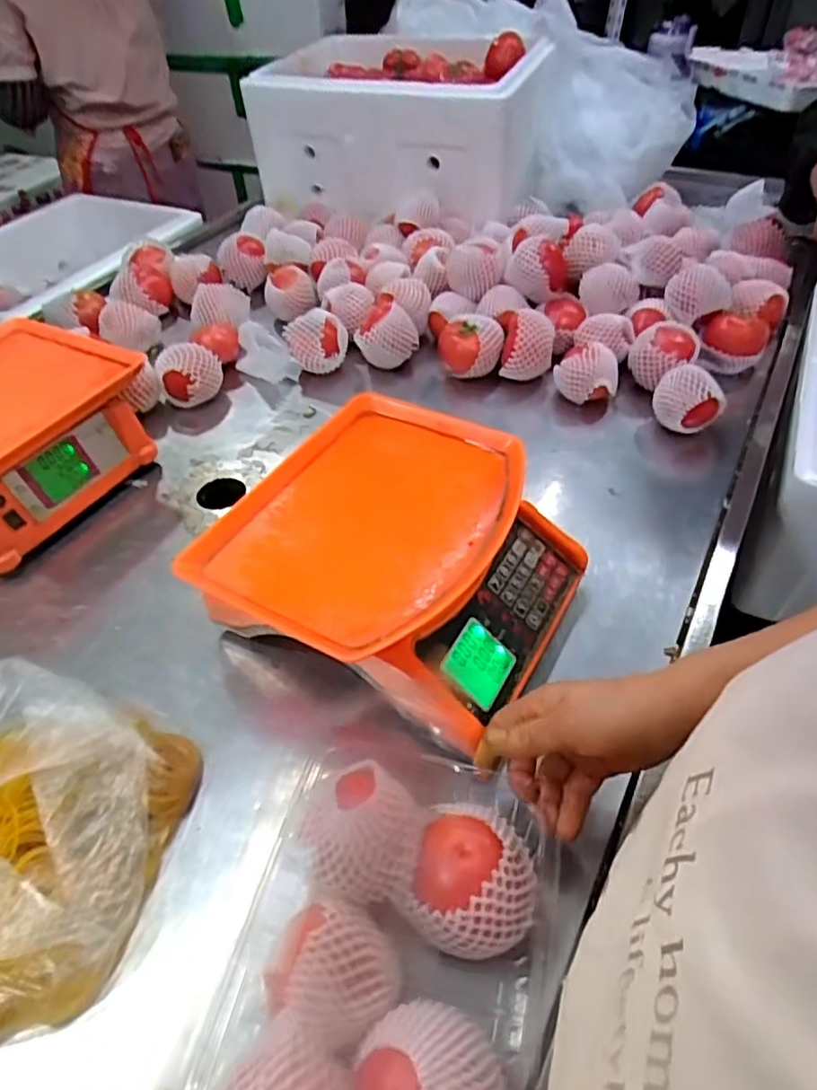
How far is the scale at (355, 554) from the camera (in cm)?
58.4
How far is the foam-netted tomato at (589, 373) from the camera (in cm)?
84.7
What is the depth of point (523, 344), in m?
0.842
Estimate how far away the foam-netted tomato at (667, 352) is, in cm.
83.8
